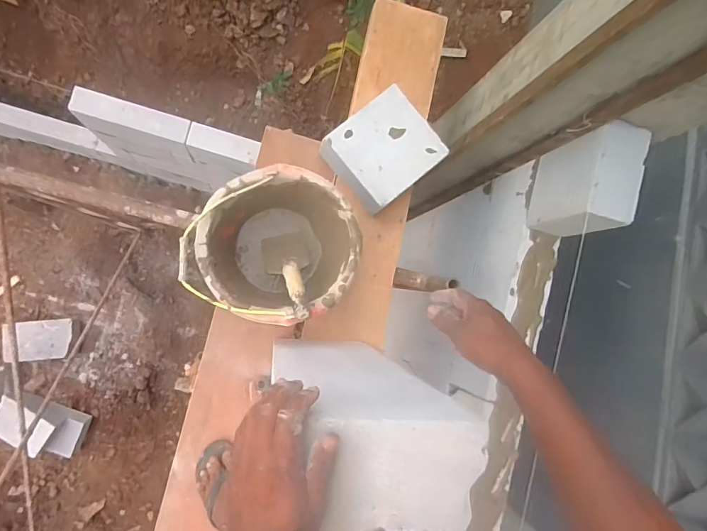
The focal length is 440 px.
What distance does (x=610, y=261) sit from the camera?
1.62m

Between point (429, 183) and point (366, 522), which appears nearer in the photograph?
point (366, 522)

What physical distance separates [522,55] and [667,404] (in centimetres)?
105.4

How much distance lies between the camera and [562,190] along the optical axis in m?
1.01

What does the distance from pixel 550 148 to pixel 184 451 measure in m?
1.10

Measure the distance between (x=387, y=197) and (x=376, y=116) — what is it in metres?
0.18

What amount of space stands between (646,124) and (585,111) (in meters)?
0.13

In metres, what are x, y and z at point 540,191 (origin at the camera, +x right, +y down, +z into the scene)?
(0.443, -0.178, 1.090)

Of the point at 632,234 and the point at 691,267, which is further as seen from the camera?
the point at 632,234

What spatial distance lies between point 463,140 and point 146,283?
7.073 feet

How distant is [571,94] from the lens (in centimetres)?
90.1

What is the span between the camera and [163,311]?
2570 millimetres

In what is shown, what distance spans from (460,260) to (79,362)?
222.4cm

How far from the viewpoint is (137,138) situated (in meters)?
1.98

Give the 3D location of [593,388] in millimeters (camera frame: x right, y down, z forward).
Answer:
(812, 420, 1565)

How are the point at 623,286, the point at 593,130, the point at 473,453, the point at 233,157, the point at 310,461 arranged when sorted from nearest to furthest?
the point at 310,461
the point at 473,453
the point at 593,130
the point at 623,286
the point at 233,157

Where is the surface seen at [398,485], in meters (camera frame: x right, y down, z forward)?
(0.039, 0.198, 0.399)

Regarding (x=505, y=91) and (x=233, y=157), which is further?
(x=233, y=157)

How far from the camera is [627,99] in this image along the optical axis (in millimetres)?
841

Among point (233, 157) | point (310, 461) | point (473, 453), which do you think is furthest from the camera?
point (233, 157)

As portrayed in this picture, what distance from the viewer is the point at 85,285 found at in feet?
8.21

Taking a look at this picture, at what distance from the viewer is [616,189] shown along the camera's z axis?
929mm

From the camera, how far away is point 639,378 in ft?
4.70
